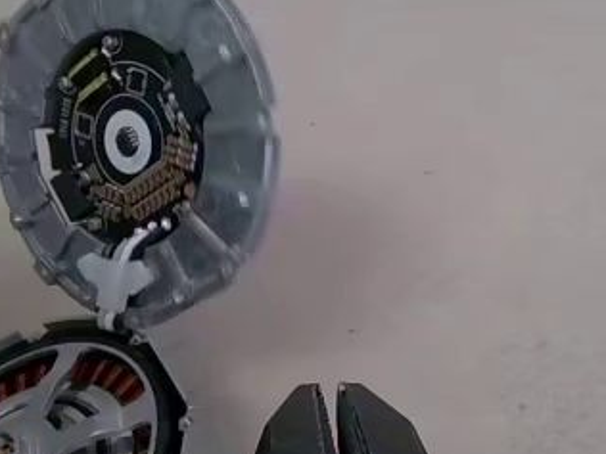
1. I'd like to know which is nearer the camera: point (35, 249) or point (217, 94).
point (217, 94)
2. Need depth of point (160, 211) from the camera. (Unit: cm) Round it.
approx. 17cm
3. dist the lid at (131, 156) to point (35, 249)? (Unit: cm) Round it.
approx. 4cm
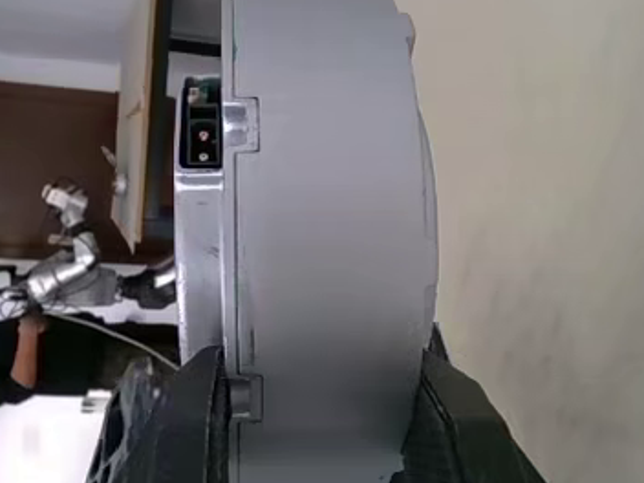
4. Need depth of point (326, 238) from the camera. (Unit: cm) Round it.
approx. 9cm
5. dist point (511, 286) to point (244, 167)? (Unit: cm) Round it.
approx. 22cm
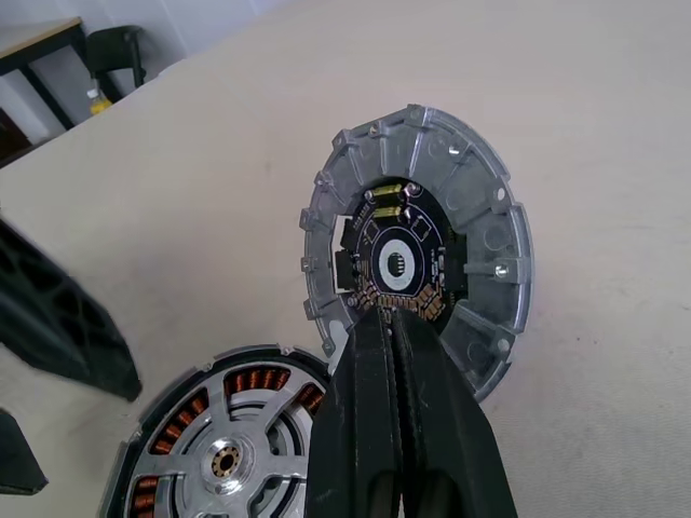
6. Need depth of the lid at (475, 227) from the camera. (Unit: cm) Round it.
approx. 10cm
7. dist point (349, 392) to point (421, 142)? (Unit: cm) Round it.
approx. 6cm
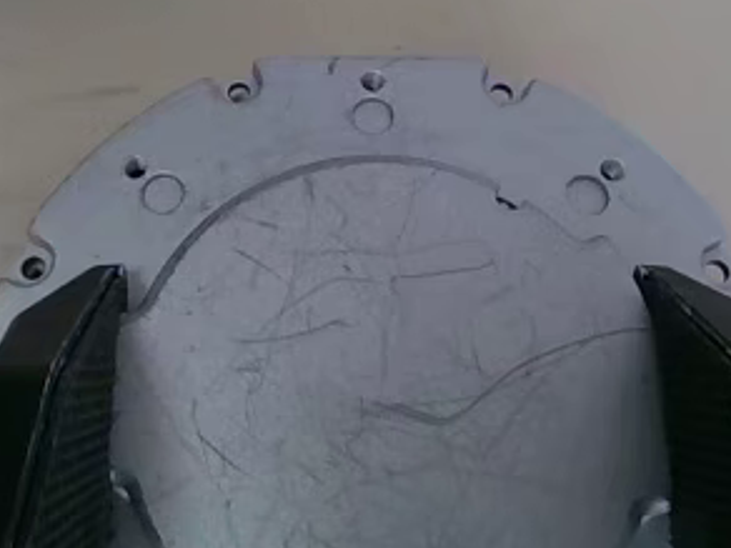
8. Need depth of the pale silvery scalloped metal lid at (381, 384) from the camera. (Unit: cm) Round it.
approx. 10cm
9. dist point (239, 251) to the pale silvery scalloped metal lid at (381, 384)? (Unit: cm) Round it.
approx. 2cm
